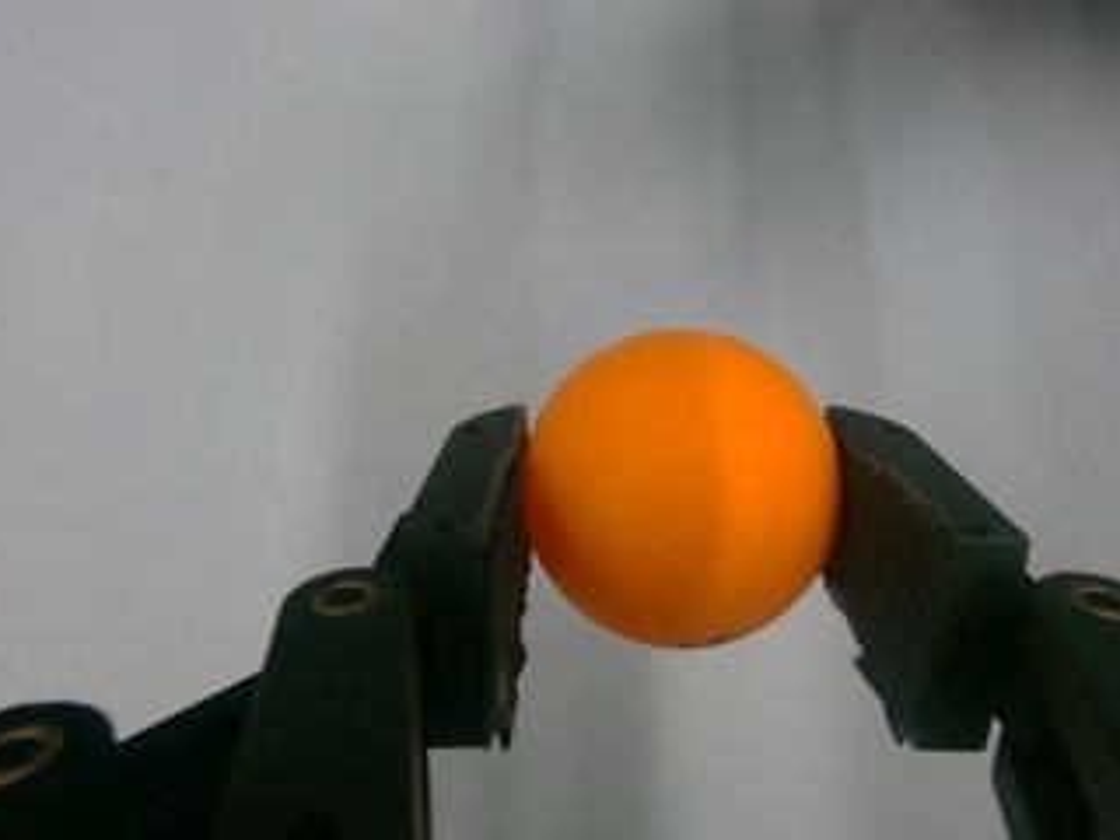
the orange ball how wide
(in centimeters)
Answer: 3.4 centimeters.
